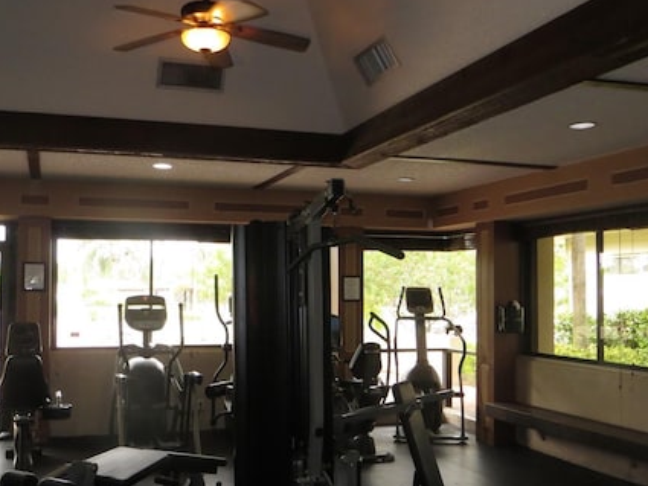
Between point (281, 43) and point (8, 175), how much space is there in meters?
3.79

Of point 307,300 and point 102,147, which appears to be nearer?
point 307,300

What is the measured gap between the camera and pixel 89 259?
6.58m

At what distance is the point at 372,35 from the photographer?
371 centimetres

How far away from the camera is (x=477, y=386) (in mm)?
6905

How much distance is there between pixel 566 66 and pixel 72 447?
5404mm

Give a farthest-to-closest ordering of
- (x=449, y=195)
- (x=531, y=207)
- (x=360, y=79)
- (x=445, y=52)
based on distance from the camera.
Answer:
(x=449, y=195) → (x=531, y=207) → (x=360, y=79) → (x=445, y=52)

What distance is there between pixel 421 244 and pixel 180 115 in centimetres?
415

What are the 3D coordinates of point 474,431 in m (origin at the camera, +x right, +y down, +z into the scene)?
(1.61, 2.04, 7.00)

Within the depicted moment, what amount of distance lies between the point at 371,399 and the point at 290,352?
6.12 ft

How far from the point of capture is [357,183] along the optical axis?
636 cm

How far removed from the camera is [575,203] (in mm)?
5440

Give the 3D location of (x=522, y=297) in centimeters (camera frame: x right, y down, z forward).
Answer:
(201, 57, 677)

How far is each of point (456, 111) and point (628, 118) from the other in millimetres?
1214

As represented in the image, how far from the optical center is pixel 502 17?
305cm

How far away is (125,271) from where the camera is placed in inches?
264

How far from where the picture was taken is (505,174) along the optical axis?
5989mm

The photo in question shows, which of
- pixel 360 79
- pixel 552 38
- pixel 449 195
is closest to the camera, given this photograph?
pixel 552 38

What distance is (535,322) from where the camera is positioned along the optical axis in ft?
22.0

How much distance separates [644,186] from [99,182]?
4621mm

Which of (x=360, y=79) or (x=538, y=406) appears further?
(x=538, y=406)

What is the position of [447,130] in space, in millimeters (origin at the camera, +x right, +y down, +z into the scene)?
(705, -648, 3842)

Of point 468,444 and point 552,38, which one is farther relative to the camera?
point 468,444
